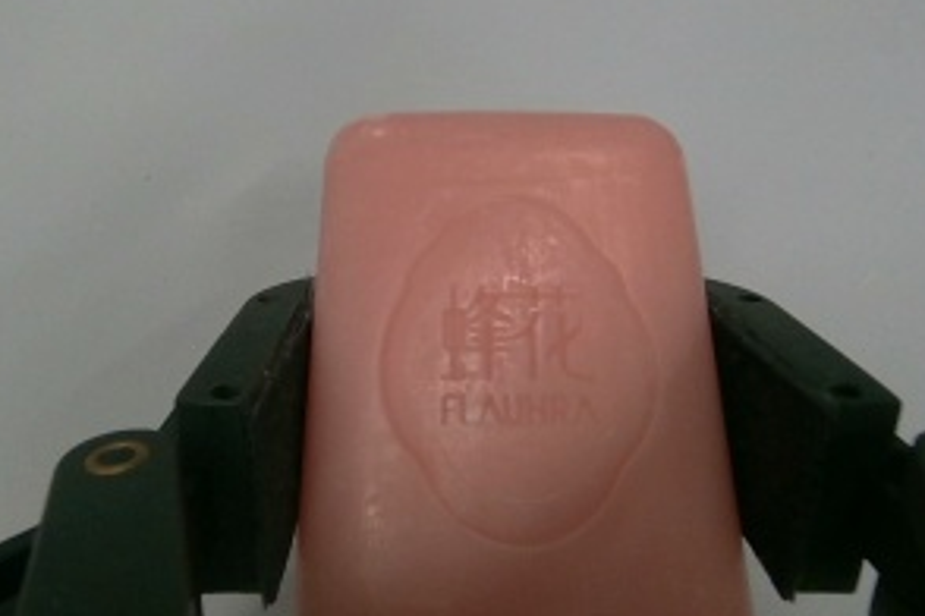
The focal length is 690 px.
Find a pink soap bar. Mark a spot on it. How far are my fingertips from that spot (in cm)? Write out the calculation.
Where the fingertips would meet: pixel (486, 334), depth ≈ 11.4 cm
Pink soap bar: pixel (517, 532), depth ≈ 6.8 cm
Forward = object depth - fingertip depth = 6.8 - 11.4 = -4.6 cm
Right of the fingertips ≈ -0.1 cm
Down from the fingertips ≈ 1.7 cm
Straight-line distance = sqrt(forward^2 + right^2 + down^2) = sqrt((-4.6)^2 + (-0.1)^2 + 1.7^2) = 4.9 cm
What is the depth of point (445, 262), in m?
0.076
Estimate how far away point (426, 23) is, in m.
0.152
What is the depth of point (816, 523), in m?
0.067
